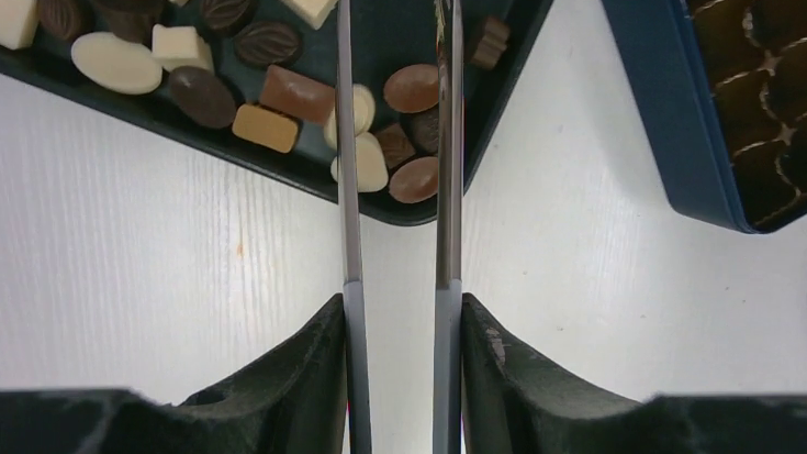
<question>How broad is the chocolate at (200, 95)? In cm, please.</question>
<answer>2.4 cm</answer>
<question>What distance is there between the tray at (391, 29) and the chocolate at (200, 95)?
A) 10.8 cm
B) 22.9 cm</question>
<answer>A)</answer>
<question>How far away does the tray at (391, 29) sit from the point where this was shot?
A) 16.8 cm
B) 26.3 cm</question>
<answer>B)</answer>
